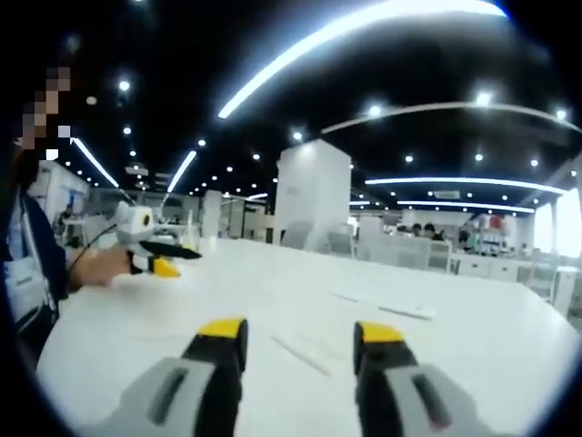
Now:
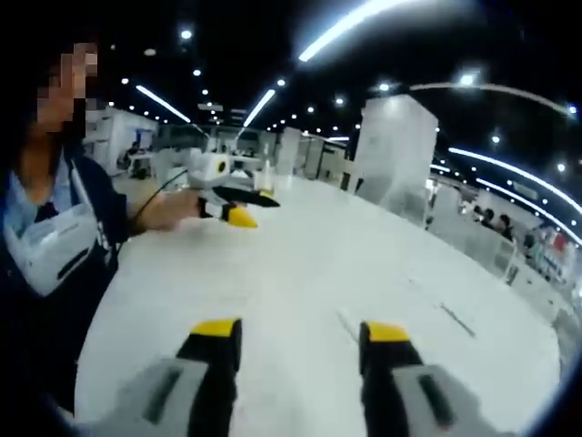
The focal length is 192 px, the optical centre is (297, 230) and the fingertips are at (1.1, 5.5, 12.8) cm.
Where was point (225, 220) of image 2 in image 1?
[152, 272]
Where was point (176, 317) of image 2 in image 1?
[122, 361]
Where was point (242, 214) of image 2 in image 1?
[167, 264]
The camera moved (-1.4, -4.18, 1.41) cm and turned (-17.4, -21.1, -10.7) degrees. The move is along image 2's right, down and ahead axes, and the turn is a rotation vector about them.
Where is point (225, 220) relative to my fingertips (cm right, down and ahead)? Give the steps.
In image 1: (152, 272)
Lens distortion: too large to triangulate
Estimated depth ≈ 29.7 cm
Right of the camera ≈ -11.6 cm
Down from the camera ≈ -1.6 cm
From the fingertips = (right, down, depth) - fingertips = (-11.6, -1.6, 29.7) - (1.1, 5.5, 12.8) = (-12.7, -7.1, 16.9) cm
Between the fingers? no
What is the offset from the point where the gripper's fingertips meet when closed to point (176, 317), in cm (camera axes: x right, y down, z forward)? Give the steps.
In image 1: (122, 361)
Lens distortion: too large to triangulate
Estimated depth ≈ 17.3 cm
Right of the camera ≈ -13.9 cm
Down from the camera ≈ 10.0 cm
From the fingertips = (right, down, depth) - fingertips = (-13.9, 10.0, 17.3) - (1.1, 5.5, 12.8) = (-15.0, 4.5, 4.5) cm
Between the fingers? no
